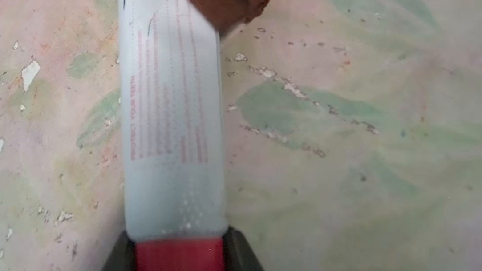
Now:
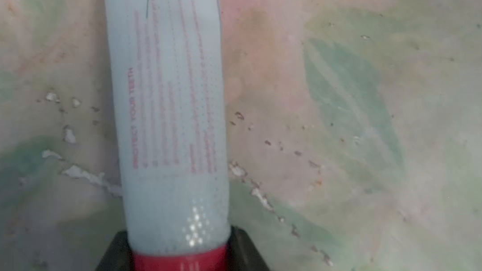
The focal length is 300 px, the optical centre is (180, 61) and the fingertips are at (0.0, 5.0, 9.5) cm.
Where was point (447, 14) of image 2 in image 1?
out of view
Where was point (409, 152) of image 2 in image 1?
[440, 9]
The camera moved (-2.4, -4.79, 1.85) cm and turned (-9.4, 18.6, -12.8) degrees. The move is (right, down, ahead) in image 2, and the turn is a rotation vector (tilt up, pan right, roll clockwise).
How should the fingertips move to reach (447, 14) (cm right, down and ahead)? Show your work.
Same point in image 1: out of view, so can't triangulate
Estimated depth ≈ 11.1 cm
Right of the camera = (x − centre x) × depth ÷ focal length = (447 − 180) × 11.1 ÷ 300 = 9.9 cm
Down from the camera = (y − centre y) × depth ÷ focal length = (14 − 61) × 11.1 ÷ 300 = -1.7 cm
From the fingertips = (right, down, depth) − fingertips = (9.9, -1.7, 11.1) − (0.0, 5.0, 9.5) = (9.9, -6.7, 1.6) cm
Between the fingers? no
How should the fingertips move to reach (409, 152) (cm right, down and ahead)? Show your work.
Same point in image 1: (440, 9)
Lens distortion: small
With the camera's turn undone = (440, 9) rotated by (9.4, -18.6, 12.8) degrees = (316, 12)
Shift in y = 12 − 152 = -140 px
Pixels from centre = 12 − 61 = -49 px
Depth = (focal length × move down − pixels from centre × move ahead) ÷ shift = (300 × (-4.79) − (-49) × 1.85) ÷ (-140) = (-1437 − (-90.65)) ÷ (-140) = -1346.35 ÷ (-140) = 9.6 cm
Right of the camera ≈ 7.4 cm
Down from the camera ≈ 2.7 cm
From the fingertips = (right, down, depth) − fingertips = (7.4, 2.7, 9.6) − (0.0, 5.0, 9.5) = (7.4, -2.3, 0.1) cm
Between the fingers? no
